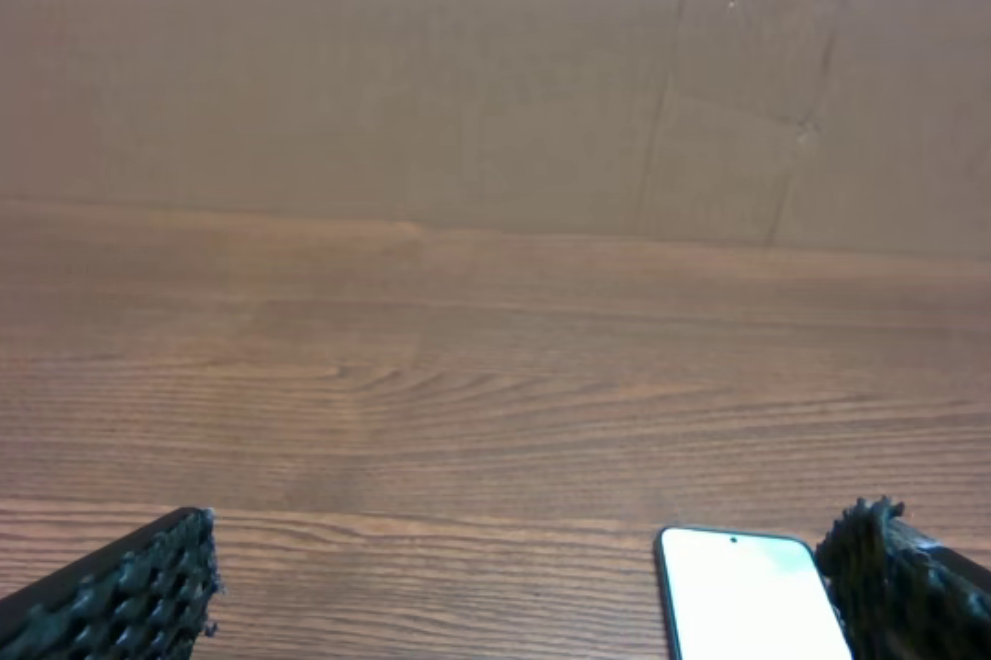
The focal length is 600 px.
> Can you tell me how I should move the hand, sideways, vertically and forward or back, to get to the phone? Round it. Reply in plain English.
Expressed in the hand's own frame, the displacement to the phone is 11 cm right, 15 cm down and 11 cm forward.
